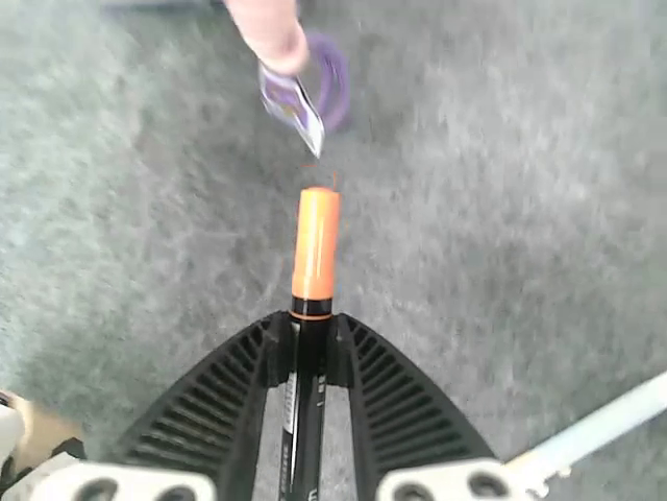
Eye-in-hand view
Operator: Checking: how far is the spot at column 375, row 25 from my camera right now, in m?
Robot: 0.235 m
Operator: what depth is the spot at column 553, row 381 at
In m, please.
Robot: 0.213 m
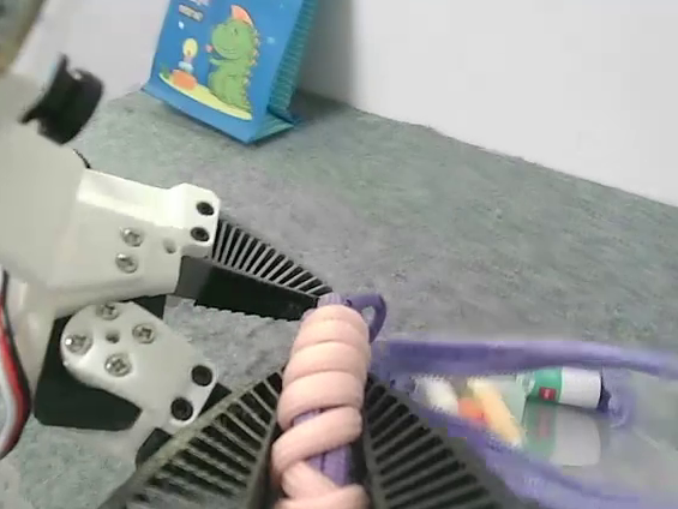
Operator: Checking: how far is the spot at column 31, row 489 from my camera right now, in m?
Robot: 0.302 m
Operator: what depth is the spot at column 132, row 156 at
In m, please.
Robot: 0.594 m
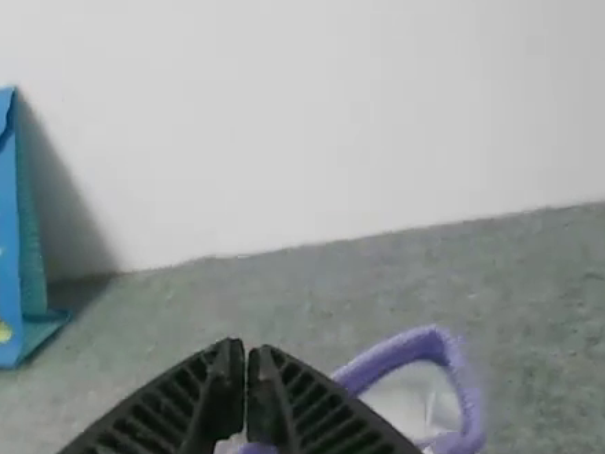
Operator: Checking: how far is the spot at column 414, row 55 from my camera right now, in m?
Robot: 0.479 m
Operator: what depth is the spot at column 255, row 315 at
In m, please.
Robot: 0.515 m
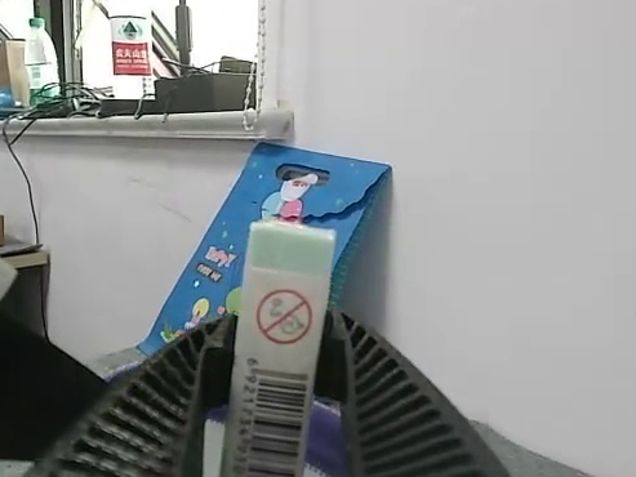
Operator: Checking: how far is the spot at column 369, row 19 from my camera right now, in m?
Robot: 0.535 m
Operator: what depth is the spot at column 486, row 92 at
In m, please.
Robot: 0.464 m
